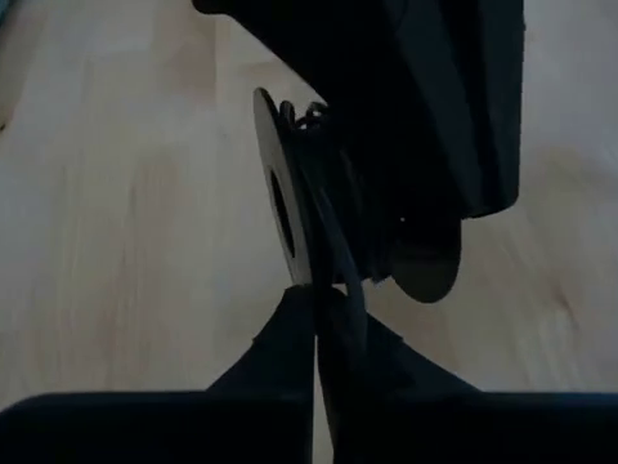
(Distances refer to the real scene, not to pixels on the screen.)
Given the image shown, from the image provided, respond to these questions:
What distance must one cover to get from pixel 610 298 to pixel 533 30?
5.93 inches

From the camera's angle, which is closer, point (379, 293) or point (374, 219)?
point (374, 219)

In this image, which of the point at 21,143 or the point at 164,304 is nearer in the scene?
the point at 164,304

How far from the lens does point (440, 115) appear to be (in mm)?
77

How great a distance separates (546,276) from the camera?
0.161 meters

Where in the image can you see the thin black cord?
(336, 250)

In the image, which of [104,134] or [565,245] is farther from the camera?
[104,134]

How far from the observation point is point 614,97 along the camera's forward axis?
7.93 inches

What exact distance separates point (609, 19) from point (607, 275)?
0.150 metres

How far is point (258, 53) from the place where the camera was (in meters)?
0.246

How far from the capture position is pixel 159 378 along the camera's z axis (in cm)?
15.5

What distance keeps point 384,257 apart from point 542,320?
76 millimetres

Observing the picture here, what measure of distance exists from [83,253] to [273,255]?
91 mm

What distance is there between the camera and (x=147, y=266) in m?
0.180

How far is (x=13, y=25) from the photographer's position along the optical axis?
0.960 ft

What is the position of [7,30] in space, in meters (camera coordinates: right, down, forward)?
(-0.225, -0.150, 0.291)

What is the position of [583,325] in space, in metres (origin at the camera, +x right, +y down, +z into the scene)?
(0.094, 0.032, 0.151)

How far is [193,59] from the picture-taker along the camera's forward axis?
0.818ft
